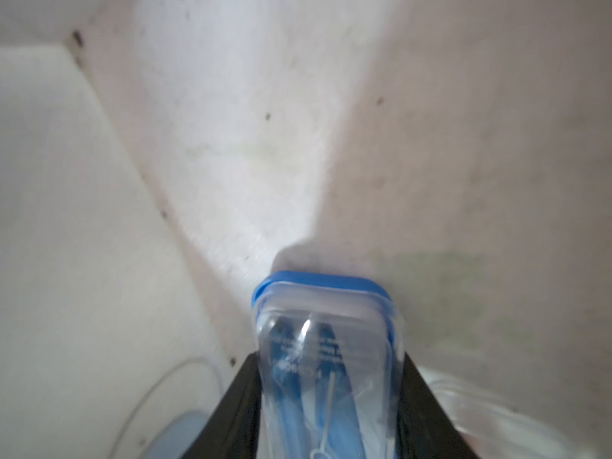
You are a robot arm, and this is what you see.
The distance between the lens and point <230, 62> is 6.9 cm.
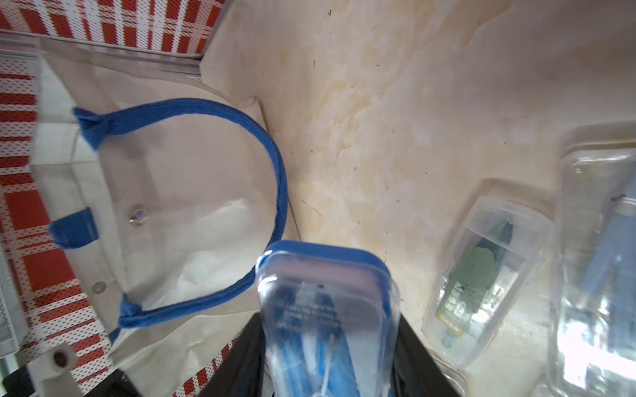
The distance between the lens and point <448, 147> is 17.8 cm.
